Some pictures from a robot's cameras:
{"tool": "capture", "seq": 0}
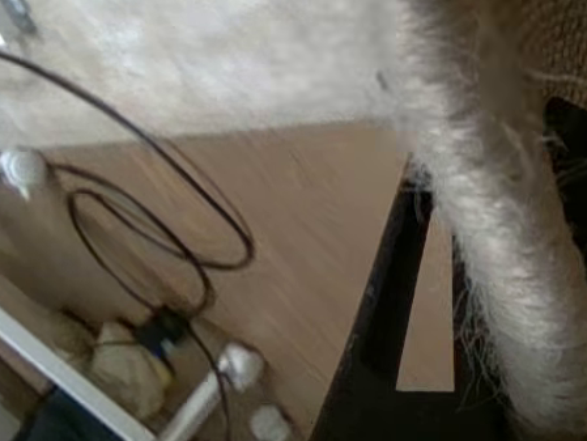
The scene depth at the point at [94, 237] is 45 inches.
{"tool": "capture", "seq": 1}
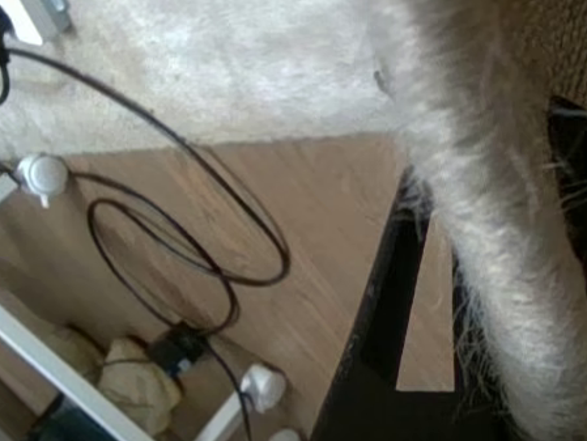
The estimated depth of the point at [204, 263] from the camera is 37 inches.
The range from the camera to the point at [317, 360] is 38 inches.
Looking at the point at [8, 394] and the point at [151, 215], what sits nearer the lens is the point at [151, 215].
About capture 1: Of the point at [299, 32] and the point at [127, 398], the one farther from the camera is the point at [127, 398].
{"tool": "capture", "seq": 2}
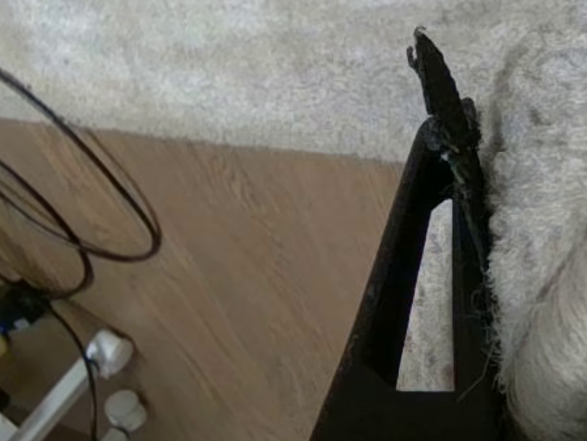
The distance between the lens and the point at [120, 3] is 23 inches.
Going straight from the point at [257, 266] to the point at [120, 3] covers 11 inches.
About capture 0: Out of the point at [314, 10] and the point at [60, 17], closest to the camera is the point at [314, 10].
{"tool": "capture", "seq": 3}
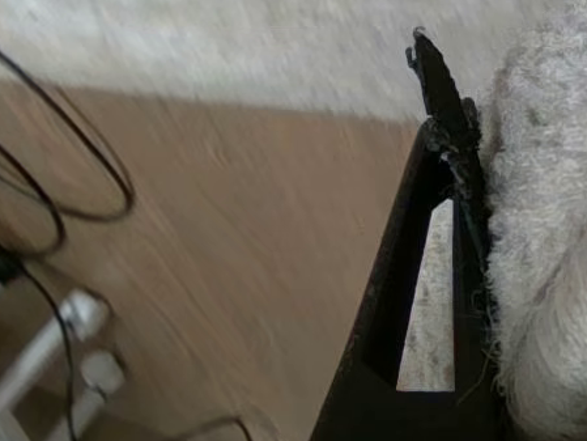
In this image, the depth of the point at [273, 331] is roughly 35 inches.
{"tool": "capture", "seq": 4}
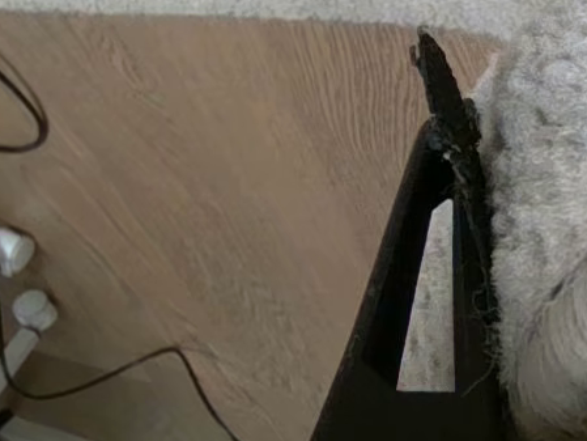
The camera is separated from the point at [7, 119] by 33 inches.
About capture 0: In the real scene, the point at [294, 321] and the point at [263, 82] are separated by 15 inches, point to point.
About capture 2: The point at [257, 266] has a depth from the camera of 30 inches.
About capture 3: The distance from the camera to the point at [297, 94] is 22 inches.
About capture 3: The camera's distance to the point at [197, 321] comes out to 38 inches.
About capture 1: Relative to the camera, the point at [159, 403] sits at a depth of 53 inches.
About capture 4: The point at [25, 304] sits 46 inches from the camera.
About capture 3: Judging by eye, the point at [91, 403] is 46 inches from the camera.
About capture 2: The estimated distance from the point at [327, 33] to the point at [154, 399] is 30 inches.
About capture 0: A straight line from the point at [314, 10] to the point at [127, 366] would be 37 inches long.
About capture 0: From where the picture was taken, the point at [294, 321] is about 37 inches away.
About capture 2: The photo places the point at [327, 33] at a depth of 20 inches.
